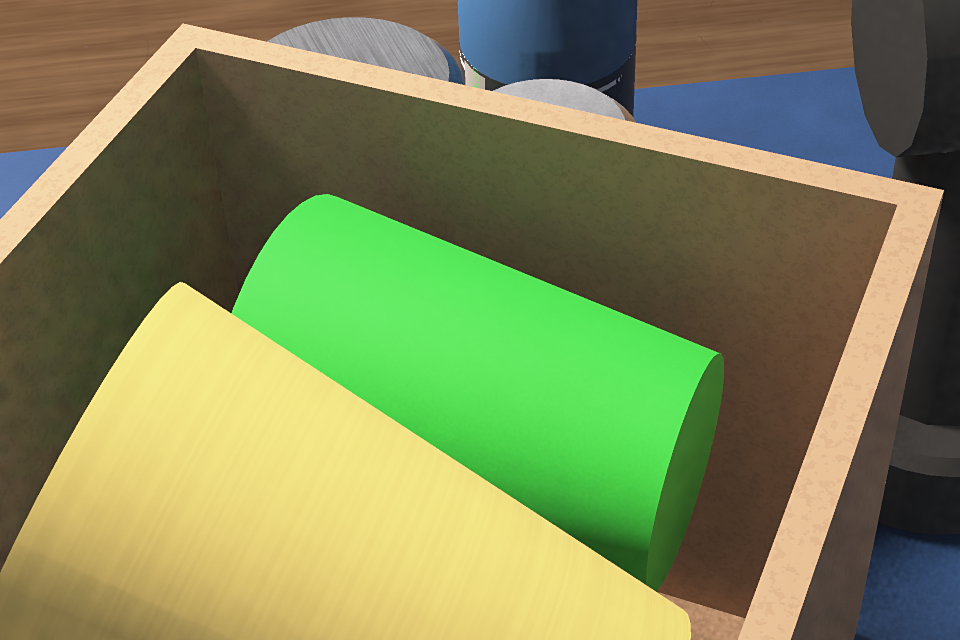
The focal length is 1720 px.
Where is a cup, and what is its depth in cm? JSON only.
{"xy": [500, 374], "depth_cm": 37.3}
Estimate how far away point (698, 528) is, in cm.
49.4
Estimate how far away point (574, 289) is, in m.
0.450
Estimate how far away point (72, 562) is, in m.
0.277
